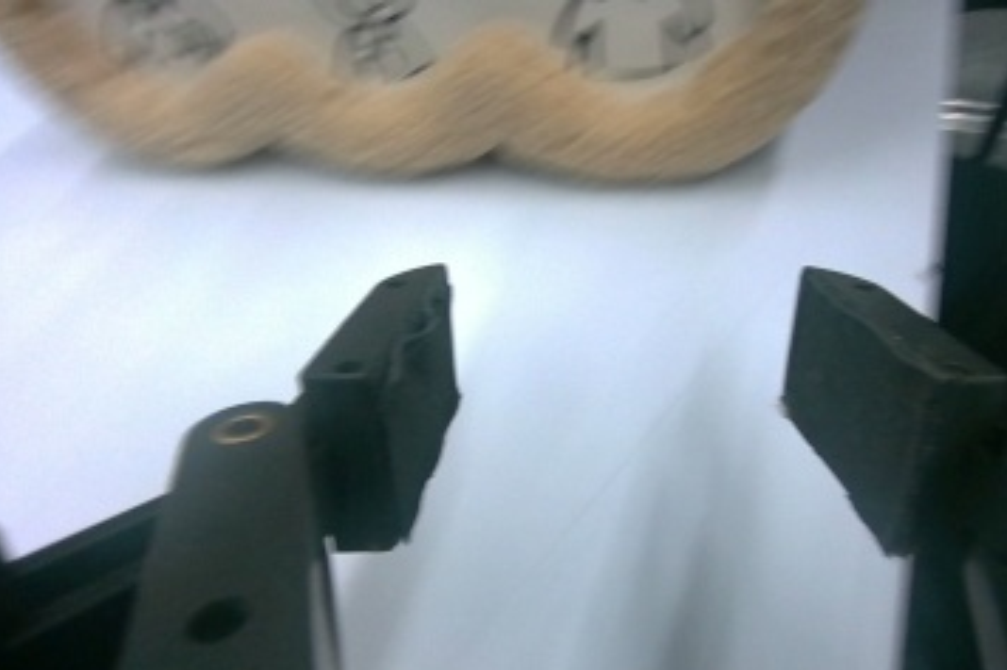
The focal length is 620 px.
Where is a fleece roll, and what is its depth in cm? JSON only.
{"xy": [451, 120], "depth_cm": 20.0}
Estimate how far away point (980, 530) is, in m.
0.075
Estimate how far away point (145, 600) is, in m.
0.052
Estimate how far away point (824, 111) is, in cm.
22.2
